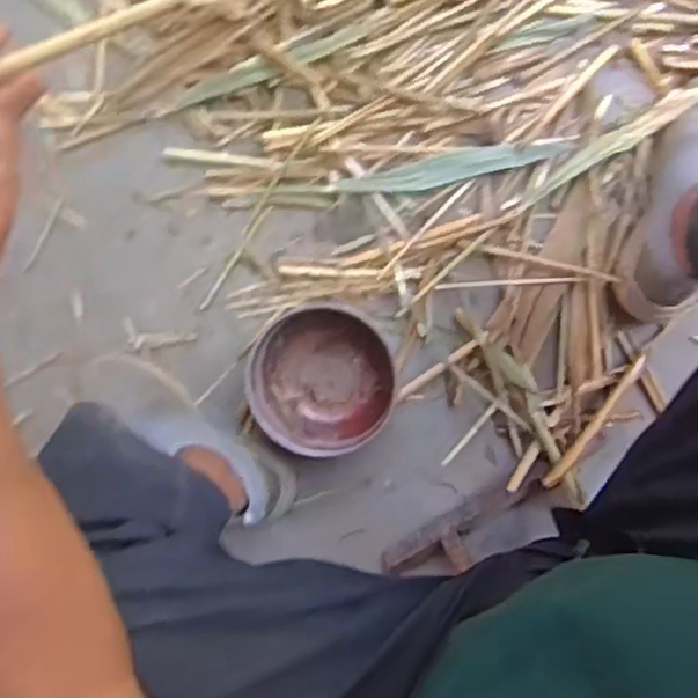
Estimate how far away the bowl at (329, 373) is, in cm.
85.0
